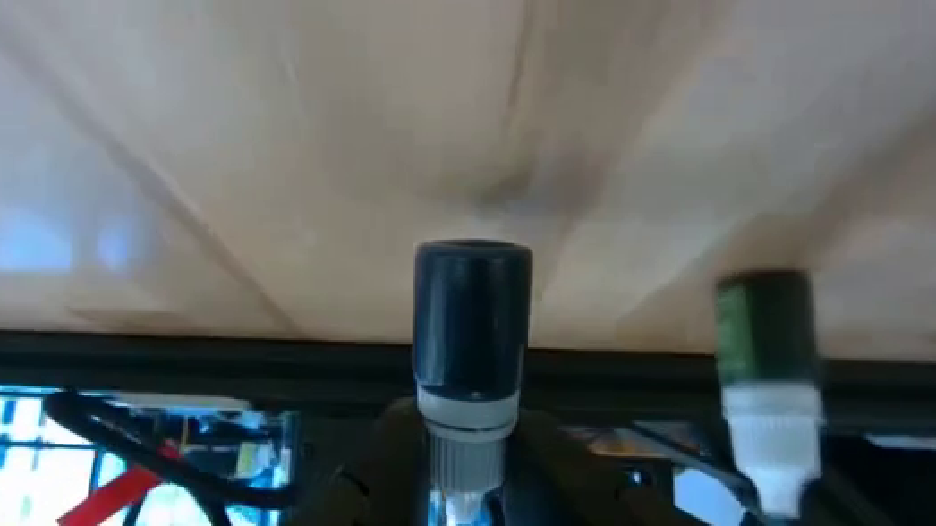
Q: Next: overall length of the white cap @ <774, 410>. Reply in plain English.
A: About 1.1 inches, I think.
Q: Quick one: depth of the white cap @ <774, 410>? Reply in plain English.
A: I'd say 4.6 inches.
